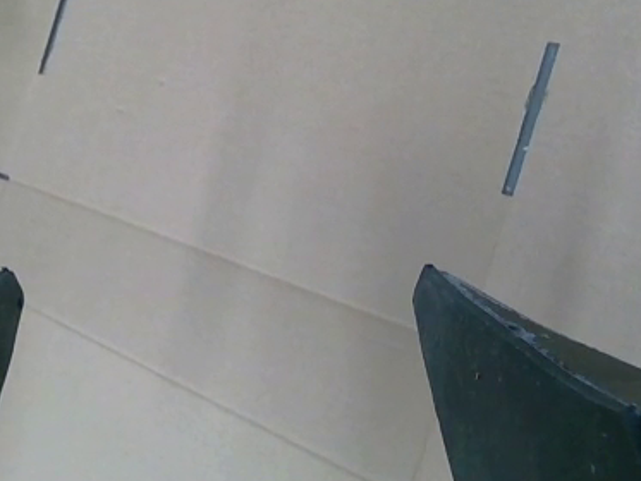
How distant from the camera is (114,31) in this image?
13.31 inches

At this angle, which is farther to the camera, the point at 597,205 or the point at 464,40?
the point at 464,40

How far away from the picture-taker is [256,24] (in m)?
0.31

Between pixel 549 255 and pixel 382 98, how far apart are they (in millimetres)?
89

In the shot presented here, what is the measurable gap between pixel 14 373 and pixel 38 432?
1.33 inches

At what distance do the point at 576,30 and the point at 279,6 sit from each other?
12.6 centimetres

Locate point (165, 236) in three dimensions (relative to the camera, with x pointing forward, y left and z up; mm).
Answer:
(316, 74, 2)

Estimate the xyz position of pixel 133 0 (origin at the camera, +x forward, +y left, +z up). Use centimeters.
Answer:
(33.5, 9.8, 12.5)

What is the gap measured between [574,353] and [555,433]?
0.049 feet

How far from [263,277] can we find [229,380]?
0.05 m

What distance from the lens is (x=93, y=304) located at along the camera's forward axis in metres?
0.33

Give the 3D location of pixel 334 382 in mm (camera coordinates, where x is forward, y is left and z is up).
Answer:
(280, -5, -57)

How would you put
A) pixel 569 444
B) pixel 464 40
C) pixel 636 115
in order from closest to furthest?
pixel 569 444, pixel 636 115, pixel 464 40

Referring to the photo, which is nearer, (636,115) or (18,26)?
(636,115)

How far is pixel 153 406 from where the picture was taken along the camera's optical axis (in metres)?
0.31

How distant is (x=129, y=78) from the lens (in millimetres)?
332

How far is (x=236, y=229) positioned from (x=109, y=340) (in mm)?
87

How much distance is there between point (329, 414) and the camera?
0.918 feet

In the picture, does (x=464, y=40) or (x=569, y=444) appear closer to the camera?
(x=569, y=444)

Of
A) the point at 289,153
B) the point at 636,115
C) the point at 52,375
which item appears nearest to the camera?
the point at 636,115

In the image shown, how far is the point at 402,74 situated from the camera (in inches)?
11.02

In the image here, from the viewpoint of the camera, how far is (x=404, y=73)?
0.28 metres

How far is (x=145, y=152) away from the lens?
0.32 metres
